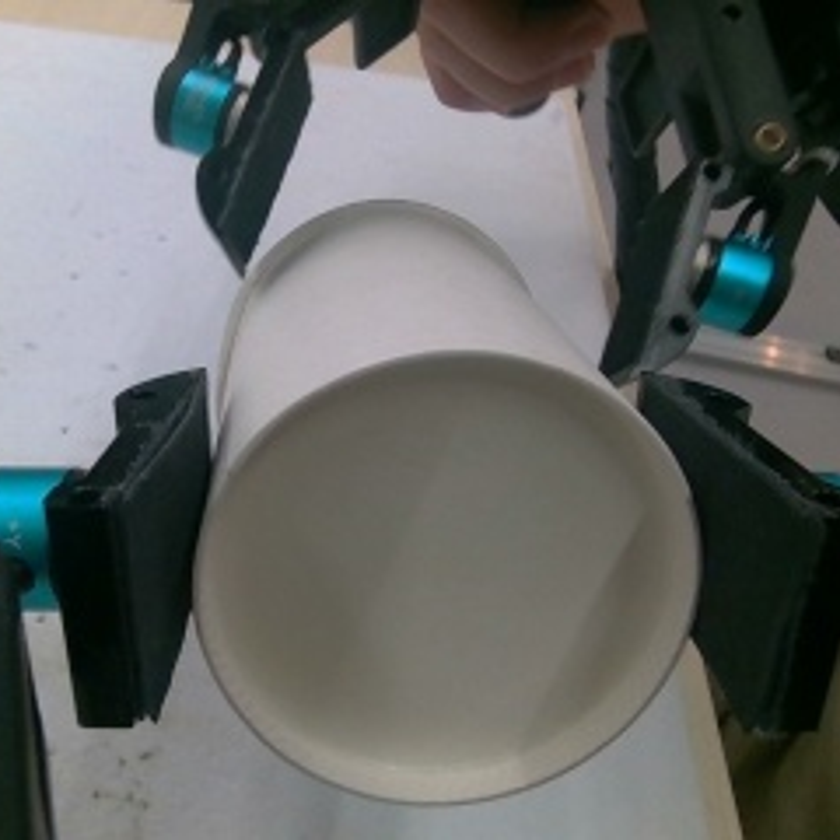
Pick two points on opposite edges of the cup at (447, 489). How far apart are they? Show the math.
True span ≈ 5.4 cm
Edge pixels: (221, 680), (590, 369)
Span in pixels = sqrt((590 - 221)^2 + (680 - 369)^2) = 483 px
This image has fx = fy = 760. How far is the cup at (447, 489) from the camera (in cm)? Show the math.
Depth = focal length * true span / span in pixels = 760 * 5.4 / 483 = 8.5 cm
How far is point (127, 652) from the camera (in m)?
0.077
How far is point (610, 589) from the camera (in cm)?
8.6
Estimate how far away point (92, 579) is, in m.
0.074
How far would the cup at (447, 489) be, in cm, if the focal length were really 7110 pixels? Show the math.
Depth = focal length * true span / span in pixels = 7110 * 5.4 / 483 = 79.5 cm
